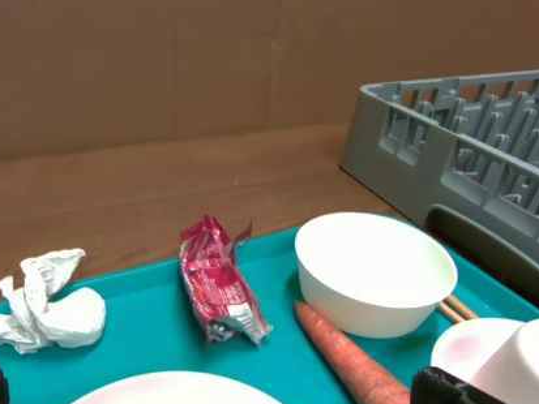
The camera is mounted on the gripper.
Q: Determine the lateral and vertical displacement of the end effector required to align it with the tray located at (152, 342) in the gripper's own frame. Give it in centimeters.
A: 4.2 centimeters left, 13.7 centimeters down
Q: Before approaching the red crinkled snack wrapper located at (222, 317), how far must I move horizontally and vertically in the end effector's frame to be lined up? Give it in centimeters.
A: 0.9 centimeters right, 10.9 centimeters down
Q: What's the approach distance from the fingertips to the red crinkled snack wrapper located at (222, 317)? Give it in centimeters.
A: approx. 16.6 centimeters
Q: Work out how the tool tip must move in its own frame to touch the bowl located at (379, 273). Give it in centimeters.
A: 14.2 centimeters right, 11.4 centimeters down, 23.4 centimeters forward
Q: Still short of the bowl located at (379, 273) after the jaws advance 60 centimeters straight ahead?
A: no
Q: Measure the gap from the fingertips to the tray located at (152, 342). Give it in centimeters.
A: approx. 22.5 centimeters
